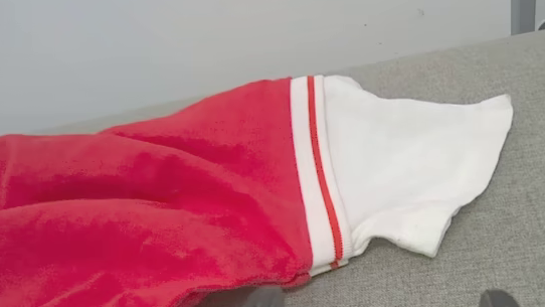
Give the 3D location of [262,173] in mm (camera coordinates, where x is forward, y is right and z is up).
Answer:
(253, -4, -10)

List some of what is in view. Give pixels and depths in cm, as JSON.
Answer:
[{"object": "garment", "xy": [115, 256], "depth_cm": 22.2}]

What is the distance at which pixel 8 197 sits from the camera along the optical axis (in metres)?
0.251

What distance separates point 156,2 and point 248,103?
39.5 centimetres

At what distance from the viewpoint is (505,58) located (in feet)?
1.125

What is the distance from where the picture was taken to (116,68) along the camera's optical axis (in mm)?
686

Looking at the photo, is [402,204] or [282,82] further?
[282,82]

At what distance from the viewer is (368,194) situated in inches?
9.35

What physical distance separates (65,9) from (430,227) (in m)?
0.568

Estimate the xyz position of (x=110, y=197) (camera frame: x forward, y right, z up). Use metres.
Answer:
(0.251, -0.074, -0.022)

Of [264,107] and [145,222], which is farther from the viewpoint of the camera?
[264,107]

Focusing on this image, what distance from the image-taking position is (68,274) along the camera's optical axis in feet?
0.731

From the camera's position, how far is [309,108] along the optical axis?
0.273 m

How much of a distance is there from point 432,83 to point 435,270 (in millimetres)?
174

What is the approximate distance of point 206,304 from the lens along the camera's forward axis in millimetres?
233

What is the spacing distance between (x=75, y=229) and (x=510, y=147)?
0.214 meters

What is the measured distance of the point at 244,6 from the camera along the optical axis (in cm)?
61.8

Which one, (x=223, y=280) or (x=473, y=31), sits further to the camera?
(x=473, y=31)
